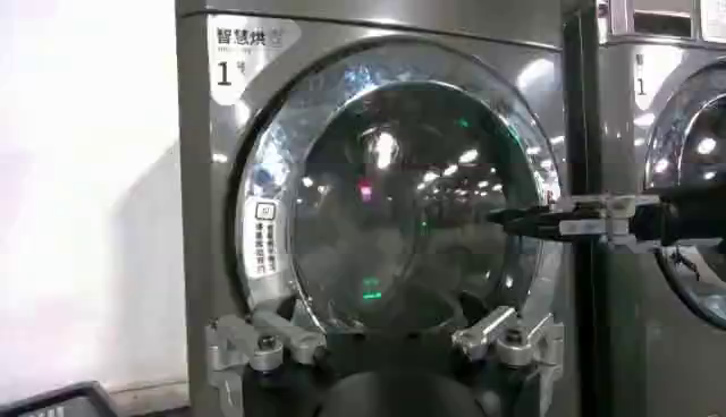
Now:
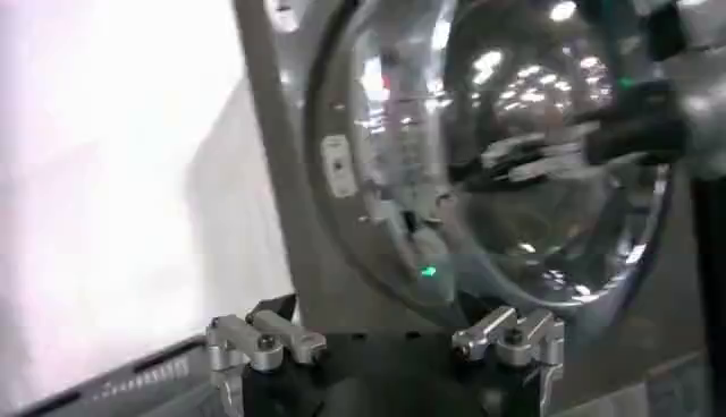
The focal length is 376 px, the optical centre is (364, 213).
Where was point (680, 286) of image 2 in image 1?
[560, 385]
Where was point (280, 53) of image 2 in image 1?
[215, 127]
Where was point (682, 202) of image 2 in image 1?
[566, 307]
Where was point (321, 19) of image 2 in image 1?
[260, 100]
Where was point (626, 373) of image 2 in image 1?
out of view
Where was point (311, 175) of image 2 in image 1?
[225, 239]
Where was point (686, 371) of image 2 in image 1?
out of view
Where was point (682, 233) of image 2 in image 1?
[565, 336]
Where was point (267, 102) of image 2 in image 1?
[194, 164]
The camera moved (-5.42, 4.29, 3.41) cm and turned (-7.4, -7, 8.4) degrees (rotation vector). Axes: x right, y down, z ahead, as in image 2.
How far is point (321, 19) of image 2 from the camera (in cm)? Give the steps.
Match in image 1: (260, 100)
Lens distortion: small
Corrected for the turn = (260, 100) rotated by (7.4, 7, -8.4) degrees = (285, 63)
Disparity in y = 63 − 19 = 44 px
Pixels from centre = 63 − 213 = -150 px
Depth = (focal length × move down − pixels from centre × move ahead) / disparity = (376 × 4.29 − (-150) × 3.41) / 44 = (1613.04 − (-511.5)) / 44 = 2124.54 / 44 = 48.3 cm
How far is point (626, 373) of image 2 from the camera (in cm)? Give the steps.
Match in image 1: out of view, so can't triangulate
Depth ≈ 61.2 cm
